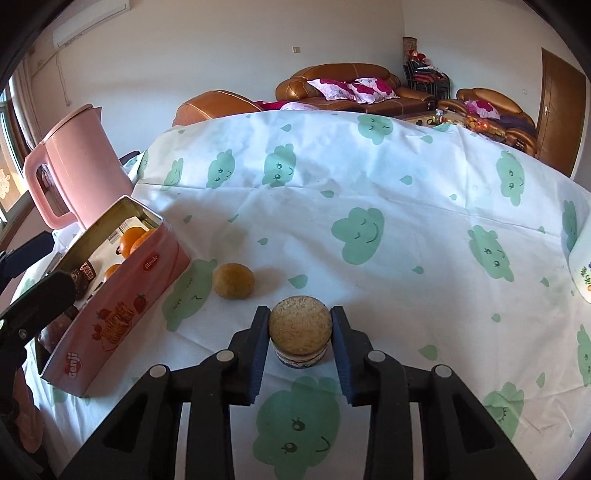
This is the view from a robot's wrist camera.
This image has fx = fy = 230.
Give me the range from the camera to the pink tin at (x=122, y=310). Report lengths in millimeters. 141 mm.
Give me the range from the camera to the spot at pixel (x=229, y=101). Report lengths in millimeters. 1014 mm.
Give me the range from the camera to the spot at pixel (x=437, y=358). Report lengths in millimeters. 107 mm.
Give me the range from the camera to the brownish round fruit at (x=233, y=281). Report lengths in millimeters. 149 mm.
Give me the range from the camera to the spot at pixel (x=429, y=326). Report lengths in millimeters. 122 mm.
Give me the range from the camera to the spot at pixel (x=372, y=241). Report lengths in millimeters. 180 mm.
